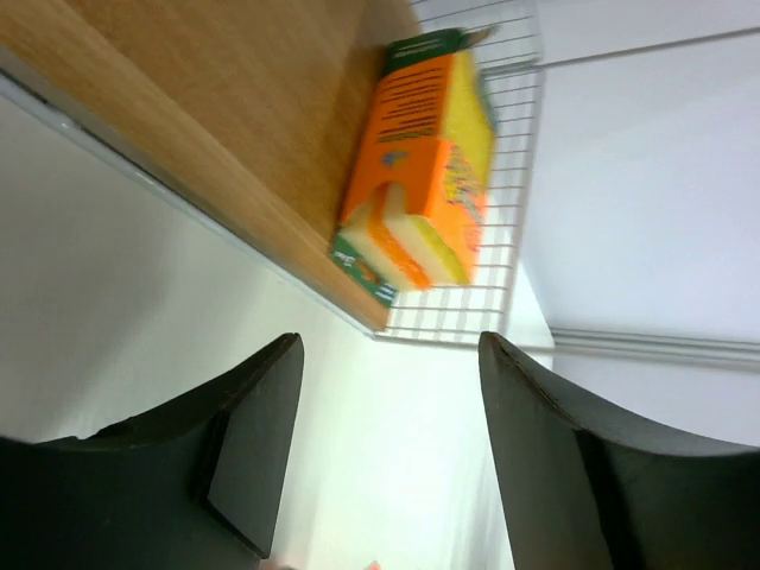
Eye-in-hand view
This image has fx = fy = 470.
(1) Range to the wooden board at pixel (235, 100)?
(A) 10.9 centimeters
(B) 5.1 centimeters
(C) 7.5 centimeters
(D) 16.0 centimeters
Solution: (D) 16.0 centimeters
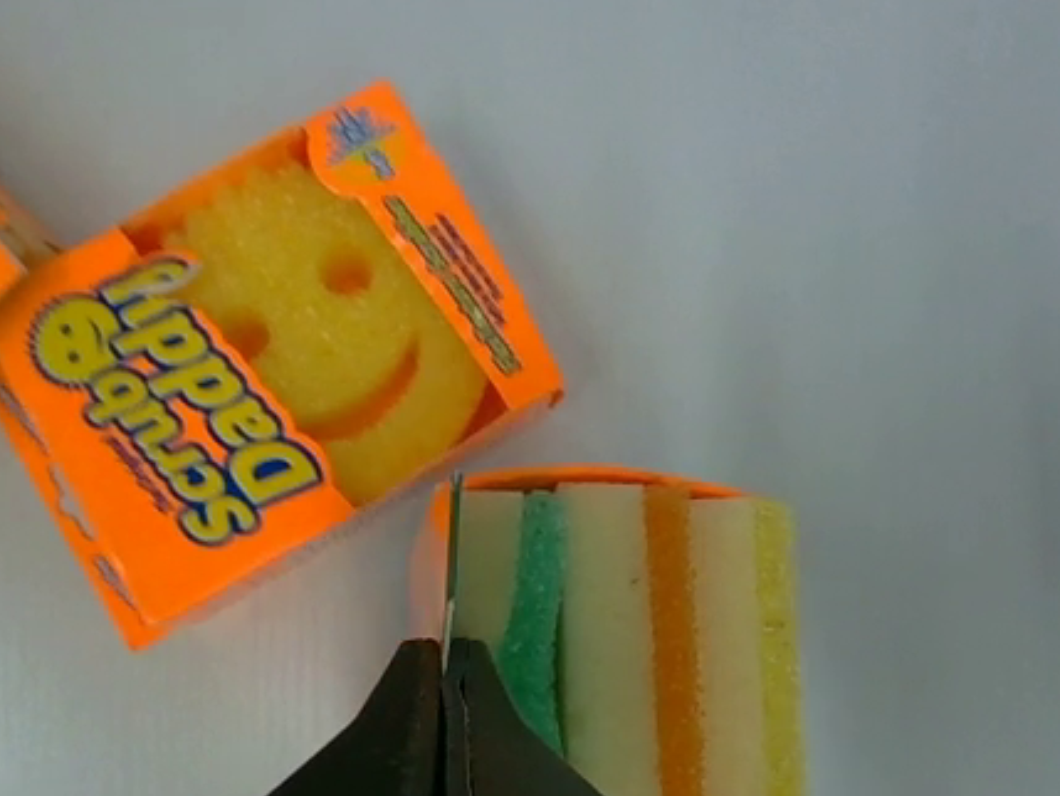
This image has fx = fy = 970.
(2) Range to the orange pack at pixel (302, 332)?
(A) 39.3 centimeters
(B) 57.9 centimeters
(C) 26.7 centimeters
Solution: (C) 26.7 centimeters
